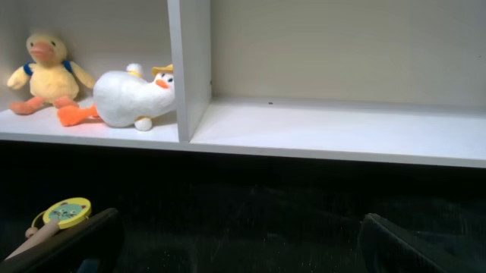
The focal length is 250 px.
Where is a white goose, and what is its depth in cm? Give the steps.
Location: (133, 99)
Endpoints: (116, 126), (117, 71)
Span in the image = √((117 − 116)² + (126 − 71)²) = 55 px
Actual span ≈ 7.1 cm
Distance = focal length × actual span / span in the image = 250 × 7.1 / 55 = 32.3 cm
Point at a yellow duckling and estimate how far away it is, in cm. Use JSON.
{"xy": [45, 64], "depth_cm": 37.8}
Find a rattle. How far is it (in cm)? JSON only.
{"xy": [64, 212], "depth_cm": 29.8}
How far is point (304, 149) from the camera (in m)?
0.306
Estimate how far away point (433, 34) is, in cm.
39.2
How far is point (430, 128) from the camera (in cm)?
36.2
